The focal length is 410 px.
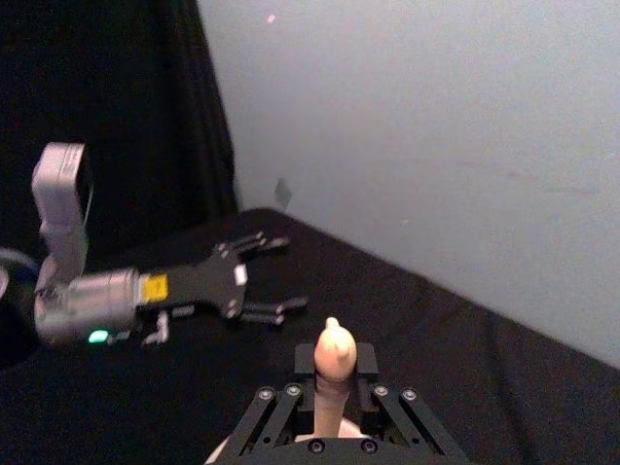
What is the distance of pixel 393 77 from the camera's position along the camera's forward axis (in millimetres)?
509

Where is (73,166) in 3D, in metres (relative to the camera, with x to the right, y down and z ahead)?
(-0.147, -0.041, 0.252)

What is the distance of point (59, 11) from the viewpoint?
0.726 metres

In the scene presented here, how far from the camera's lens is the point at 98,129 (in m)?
0.817

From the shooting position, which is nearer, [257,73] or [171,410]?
[171,410]

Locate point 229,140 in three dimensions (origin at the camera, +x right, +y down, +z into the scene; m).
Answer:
(-0.187, -0.215, 0.945)

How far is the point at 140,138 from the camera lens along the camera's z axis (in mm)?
871

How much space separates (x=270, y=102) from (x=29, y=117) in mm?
448

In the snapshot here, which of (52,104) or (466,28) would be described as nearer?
(466,28)

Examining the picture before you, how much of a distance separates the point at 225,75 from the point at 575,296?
754mm

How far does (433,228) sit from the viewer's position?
53.9 cm

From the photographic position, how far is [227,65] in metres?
0.839

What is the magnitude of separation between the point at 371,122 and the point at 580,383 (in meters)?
0.390

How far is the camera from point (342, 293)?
0.560 meters

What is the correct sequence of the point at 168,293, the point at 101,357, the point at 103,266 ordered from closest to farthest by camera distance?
the point at 168,293
the point at 101,357
the point at 103,266

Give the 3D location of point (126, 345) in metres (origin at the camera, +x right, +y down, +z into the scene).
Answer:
(-0.234, 0.144, 0.521)

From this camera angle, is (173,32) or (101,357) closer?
(101,357)

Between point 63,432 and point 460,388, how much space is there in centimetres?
39.5

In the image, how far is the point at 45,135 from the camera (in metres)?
0.769

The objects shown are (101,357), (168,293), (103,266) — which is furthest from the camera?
(103,266)

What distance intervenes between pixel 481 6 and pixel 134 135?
719 mm

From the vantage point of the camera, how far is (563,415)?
353mm

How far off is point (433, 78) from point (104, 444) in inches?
20.28
